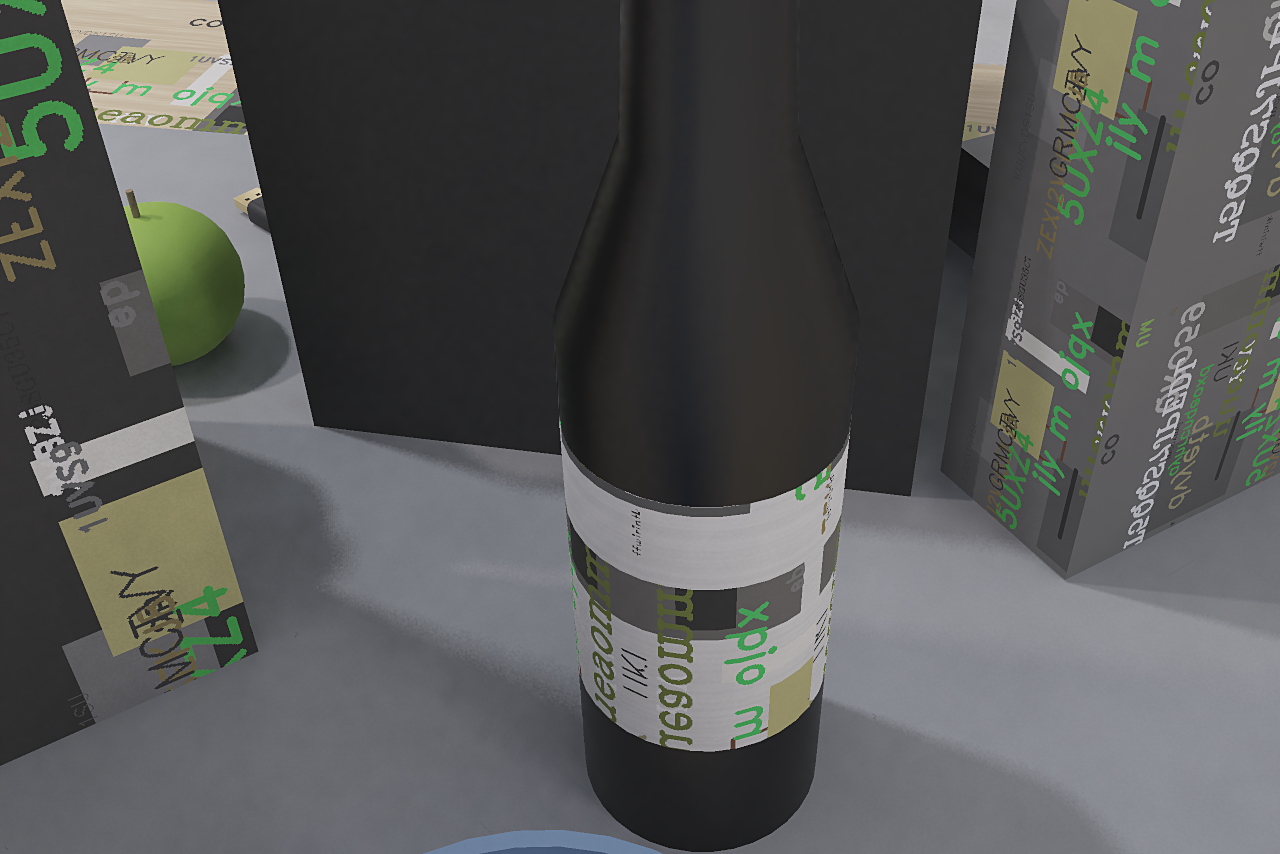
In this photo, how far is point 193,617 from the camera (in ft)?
1.184

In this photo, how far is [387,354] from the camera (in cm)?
43.2

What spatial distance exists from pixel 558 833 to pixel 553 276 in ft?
0.710

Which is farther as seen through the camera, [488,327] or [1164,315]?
[488,327]

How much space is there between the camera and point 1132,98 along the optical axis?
1.024 feet

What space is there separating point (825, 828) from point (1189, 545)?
0.504ft

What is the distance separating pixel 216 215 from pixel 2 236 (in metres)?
0.297

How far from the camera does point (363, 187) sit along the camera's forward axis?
0.393 metres

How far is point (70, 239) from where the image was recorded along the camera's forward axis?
28.6 centimetres

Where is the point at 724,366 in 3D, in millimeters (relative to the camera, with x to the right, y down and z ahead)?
(15, -11, 238)

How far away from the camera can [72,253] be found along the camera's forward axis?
0.288 meters

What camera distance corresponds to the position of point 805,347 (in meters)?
0.243

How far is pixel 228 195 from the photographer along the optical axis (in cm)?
58.0

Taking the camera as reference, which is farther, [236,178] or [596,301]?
[236,178]

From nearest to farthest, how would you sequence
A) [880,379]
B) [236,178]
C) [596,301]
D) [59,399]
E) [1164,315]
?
[596,301] → [59,399] → [1164,315] → [880,379] → [236,178]

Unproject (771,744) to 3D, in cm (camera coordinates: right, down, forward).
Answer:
(3.0, 7.3, 30.9)

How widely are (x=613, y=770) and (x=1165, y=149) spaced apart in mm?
194

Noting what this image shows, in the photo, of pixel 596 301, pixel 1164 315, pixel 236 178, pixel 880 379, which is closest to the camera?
pixel 596 301

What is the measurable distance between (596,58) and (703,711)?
17.0cm

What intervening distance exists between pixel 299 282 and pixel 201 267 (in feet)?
0.192

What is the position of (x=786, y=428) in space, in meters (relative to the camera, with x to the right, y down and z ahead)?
(0.027, 0.000, 0.248)

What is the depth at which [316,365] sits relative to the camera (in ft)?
1.446

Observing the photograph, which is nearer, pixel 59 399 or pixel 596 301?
pixel 596 301
